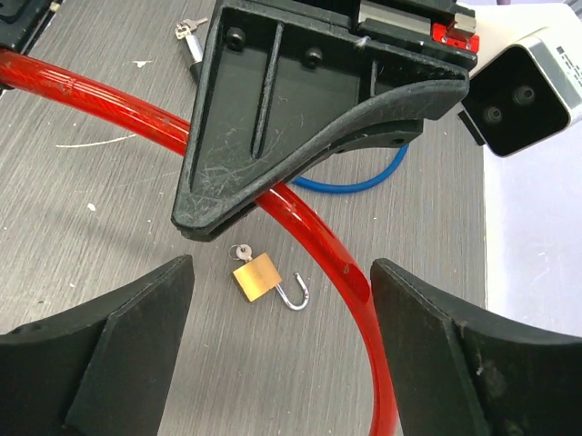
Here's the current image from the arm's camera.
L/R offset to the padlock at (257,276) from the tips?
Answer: 0.03 m to the left
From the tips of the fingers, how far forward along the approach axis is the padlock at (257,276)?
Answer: 0.13 m
